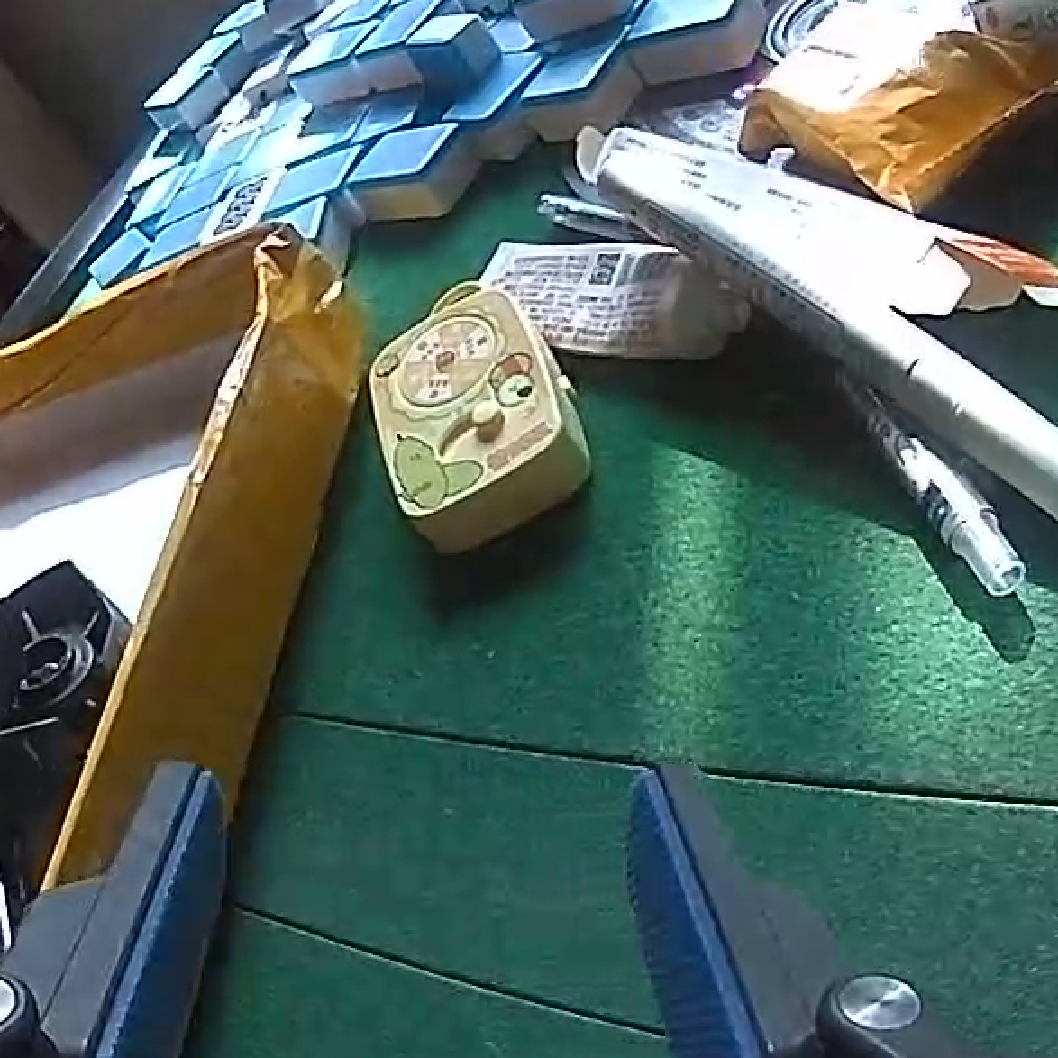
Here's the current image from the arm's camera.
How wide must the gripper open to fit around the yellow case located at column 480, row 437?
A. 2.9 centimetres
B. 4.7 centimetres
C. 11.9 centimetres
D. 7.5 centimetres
B.
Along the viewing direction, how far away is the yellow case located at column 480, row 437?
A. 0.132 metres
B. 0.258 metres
B.
